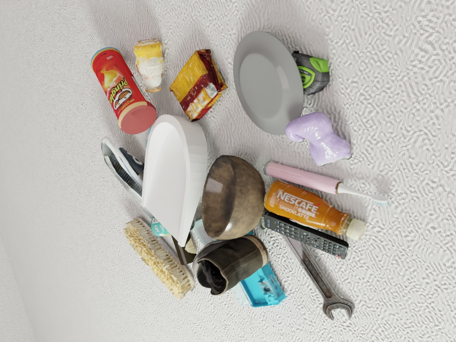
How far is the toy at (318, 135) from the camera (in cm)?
68.7
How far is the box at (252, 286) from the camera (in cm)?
97.3
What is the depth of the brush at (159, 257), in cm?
120.6
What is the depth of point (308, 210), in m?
0.71
